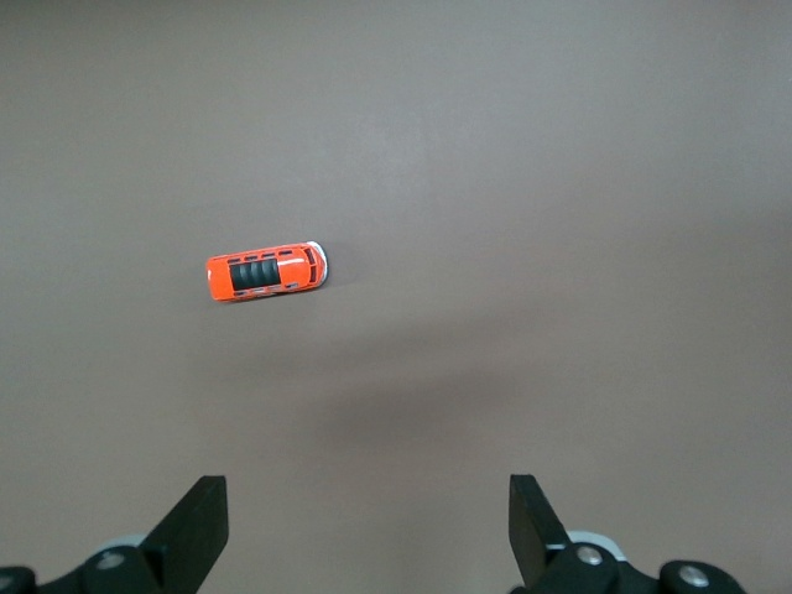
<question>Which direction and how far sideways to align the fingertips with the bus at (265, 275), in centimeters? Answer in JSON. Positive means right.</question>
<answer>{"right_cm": -13.0}</answer>
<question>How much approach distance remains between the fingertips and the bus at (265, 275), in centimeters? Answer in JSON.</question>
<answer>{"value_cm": 34.1}</answer>
